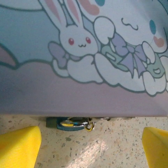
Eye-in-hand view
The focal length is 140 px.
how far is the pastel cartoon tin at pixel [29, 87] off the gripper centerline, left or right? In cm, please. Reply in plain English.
1.5 cm left, more or less.
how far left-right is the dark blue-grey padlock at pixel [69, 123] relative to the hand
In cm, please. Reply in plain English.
I'd say 1.5 cm left.
